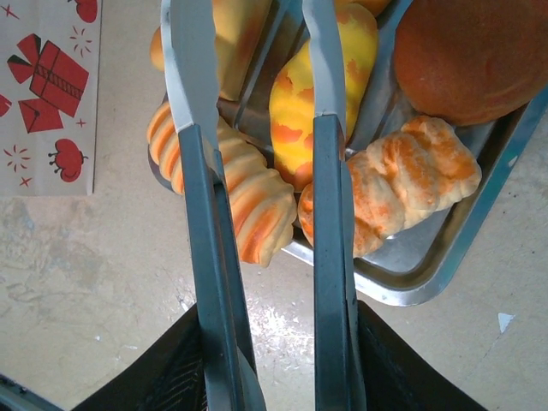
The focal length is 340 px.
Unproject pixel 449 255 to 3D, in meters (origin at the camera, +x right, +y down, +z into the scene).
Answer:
(0.120, 0.035, 0.227)

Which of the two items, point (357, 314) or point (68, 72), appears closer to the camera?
point (357, 314)

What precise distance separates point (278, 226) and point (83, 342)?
264 millimetres

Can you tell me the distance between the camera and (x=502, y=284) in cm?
22.6

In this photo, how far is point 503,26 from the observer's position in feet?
0.572

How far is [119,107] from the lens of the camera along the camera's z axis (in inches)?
12.22

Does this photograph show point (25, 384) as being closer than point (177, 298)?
No

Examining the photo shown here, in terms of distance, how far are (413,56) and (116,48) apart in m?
0.261

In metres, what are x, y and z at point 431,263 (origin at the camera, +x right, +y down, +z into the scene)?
(0.111, 0.042, 0.234)

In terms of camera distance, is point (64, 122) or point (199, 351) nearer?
point (199, 351)

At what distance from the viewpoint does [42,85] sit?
0.872 feet

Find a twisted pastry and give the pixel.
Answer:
[403,184]

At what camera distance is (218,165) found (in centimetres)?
9.6

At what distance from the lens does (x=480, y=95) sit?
187 millimetres

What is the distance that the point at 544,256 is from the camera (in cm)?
21.8

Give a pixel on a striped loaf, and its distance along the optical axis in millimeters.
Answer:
(248,201), 214 millimeters

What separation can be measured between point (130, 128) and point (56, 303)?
200 millimetres

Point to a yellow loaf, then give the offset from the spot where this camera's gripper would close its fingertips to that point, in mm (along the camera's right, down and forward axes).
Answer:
[292,110], offset (10, -93, 123)

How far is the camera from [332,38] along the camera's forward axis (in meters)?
0.103

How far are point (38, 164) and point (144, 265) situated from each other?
121mm
